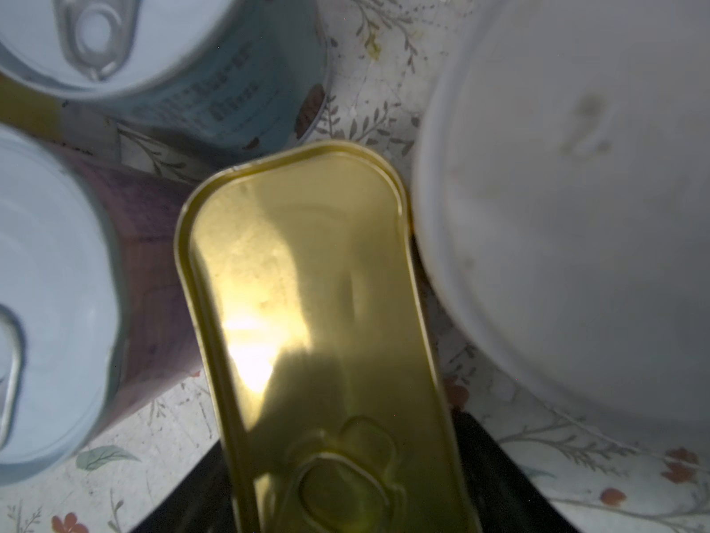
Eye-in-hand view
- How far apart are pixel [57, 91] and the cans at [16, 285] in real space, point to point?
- 4.0 centimeters.
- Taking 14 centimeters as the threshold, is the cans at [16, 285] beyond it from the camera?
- No.
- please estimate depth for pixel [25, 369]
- 6.7 centimeters.
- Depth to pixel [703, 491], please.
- 10.6 centimeters.
